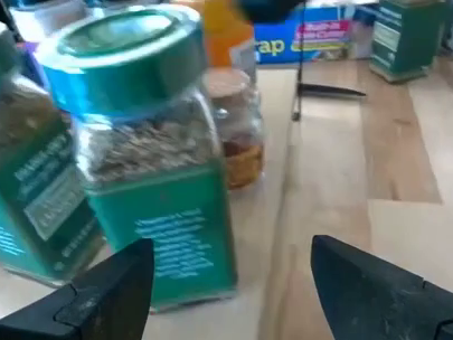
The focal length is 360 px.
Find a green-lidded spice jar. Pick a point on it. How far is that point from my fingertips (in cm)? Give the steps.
Where the fingertips would meet: pixel (231, 252), depth ≈ 11.0 cm
Green-lidded spice jar: pixel (122, 60), depth ≈ 8.4 cm
Forward = object depth - fingertip depth = 8.4 - 11.0 = -2.6 cm
Right of the fingertips ≈ -2.8 cm
Down from the fingertips ≈ -4.9 cm
Distance = sqrt(forward^2 + right^2 + down^2) = sqrt((-2.6)^2 + (-2.8)^2 + (-4.9)^2) = 6.2 cm
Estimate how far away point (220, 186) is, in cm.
11.7
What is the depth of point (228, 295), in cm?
15.1
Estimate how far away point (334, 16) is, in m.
0.376
